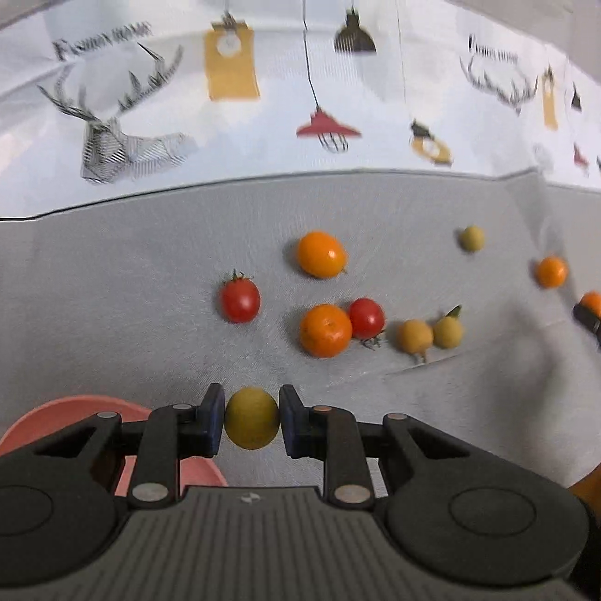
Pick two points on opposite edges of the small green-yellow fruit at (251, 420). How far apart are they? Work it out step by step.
Physical span ≈ 2.5 cm
Opposite edges: (251, 386), (251, 449)
Span in pixels = 449 - 386 = 63 px
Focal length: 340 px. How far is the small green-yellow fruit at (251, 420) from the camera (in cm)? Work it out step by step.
Distance from the camera = focal length * physical span / span in pixels = 340 * 2.5 / 63 = 13.5 cm
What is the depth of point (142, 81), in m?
0.325
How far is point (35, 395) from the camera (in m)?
0.229
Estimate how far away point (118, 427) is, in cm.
9.1
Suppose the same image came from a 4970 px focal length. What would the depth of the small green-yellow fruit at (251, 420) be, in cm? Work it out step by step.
Distance from the camera = focal length * physical span / span in pixels = 4970 * 2.5 / 63 = 197.2 cm
